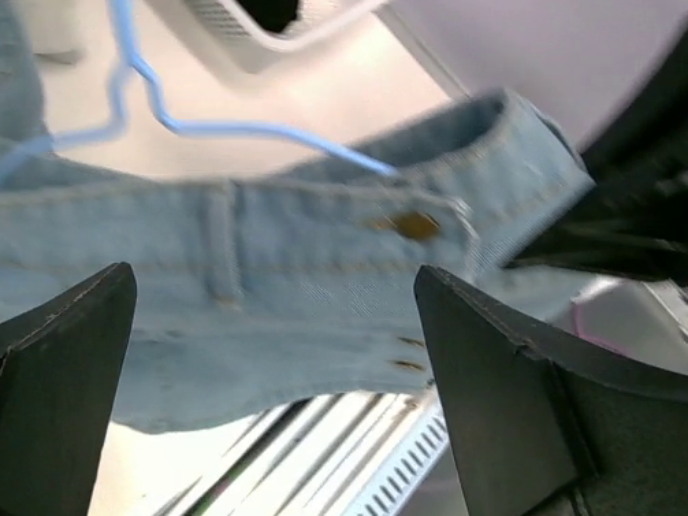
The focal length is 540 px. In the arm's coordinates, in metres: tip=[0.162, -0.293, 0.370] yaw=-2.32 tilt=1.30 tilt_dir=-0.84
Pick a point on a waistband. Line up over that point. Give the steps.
Waistband: pixel (259, 249)
Spot straight below the gripper: (145, 392)
Error right in the image ≈ 0.012 m
Error up in the image ≈ 0.033 m
Image right, in the arm's axes = (cos(yaw), sin(yaw)) = (cos(-2.32), sin(-2.32)) = (-0.681, -0.732)
Image up, in the arm's axes = (-sin(yaw), cos(yaw)) = (0.732, -0.681)
Move = error right × image right + error up × image up = 0.012 × (-0.681, -0.732) + 0.033 × (0.732, -0.681) = (0.016, -0.031) m
New position = tip + move = (0.162, -0.293) + (0.016, -0.031) = (0.178, -0.324) m
Distance to move = √(0.016² + (-0.031)²) = 0.035 m
Lined up already (within 0.02 m)? 0.035 ≥ 0.02, so no
